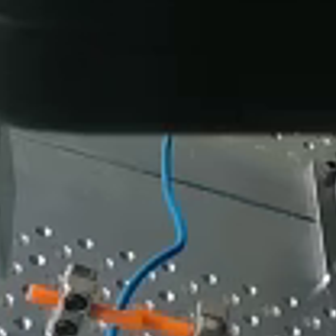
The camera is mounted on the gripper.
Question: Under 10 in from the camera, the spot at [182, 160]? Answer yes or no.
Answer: No

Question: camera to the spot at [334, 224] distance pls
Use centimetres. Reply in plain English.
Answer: Seen from the camera, the spot at [334, 224] lies at a depth of 51.3 cm.

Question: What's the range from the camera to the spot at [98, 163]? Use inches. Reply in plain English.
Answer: The spot at [98, 163] is at a depth of 19.6 in.

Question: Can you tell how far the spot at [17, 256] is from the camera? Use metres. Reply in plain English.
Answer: From the lens, the spot at [17, 256] is about 0.423 m away.

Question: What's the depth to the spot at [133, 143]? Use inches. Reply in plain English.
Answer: Seen from the camera, the spot at [133, 143] lies at a depth of 20.5 in.

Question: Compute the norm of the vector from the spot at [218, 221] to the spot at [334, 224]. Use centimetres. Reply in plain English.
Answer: Measured point to point, the spot at [218, 221] and the spot at [334, 224] are 6.5 cm apart.

